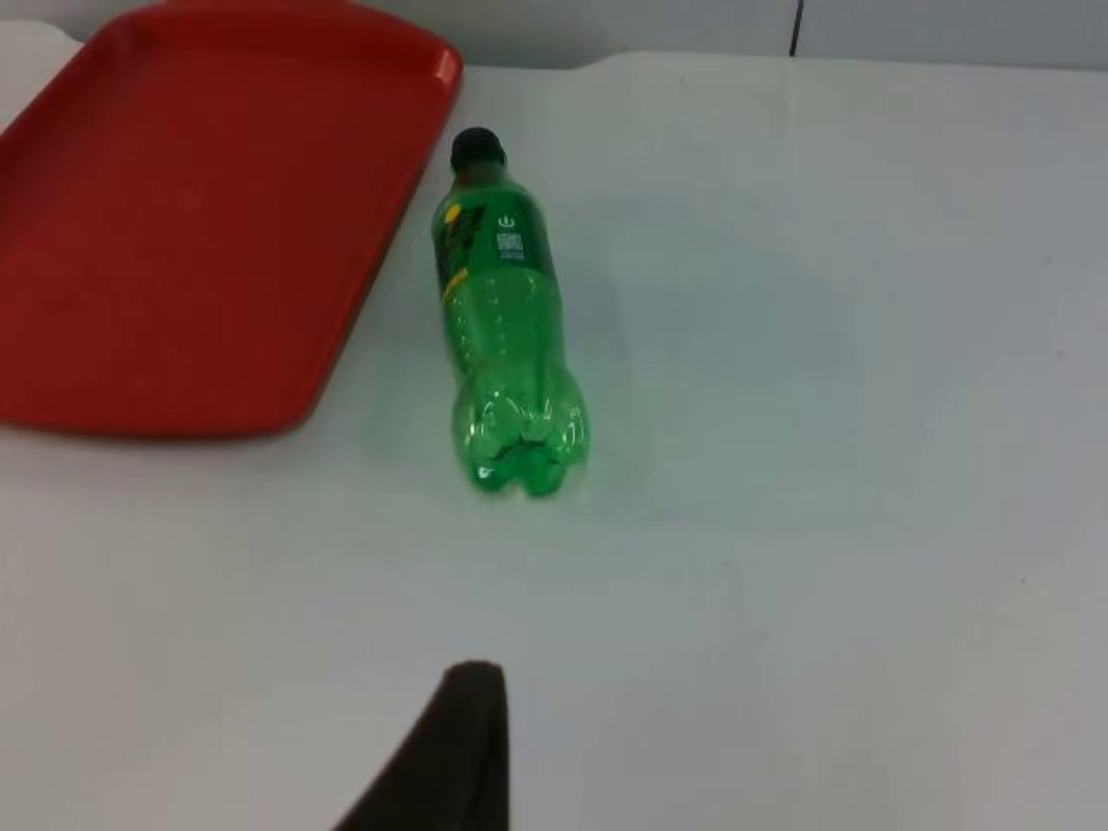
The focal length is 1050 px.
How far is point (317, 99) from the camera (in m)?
0.694
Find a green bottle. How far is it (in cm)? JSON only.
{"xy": [521, 423], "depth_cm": 45.7}
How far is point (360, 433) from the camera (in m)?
0.513
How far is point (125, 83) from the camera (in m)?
0.705
